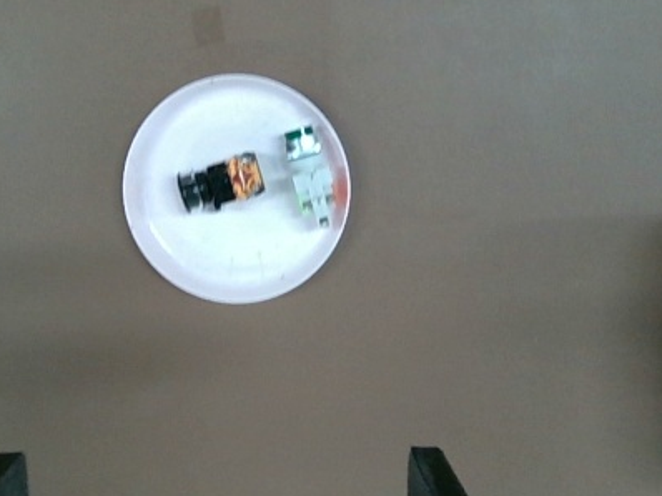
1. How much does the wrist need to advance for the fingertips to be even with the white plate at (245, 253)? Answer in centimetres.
38.3
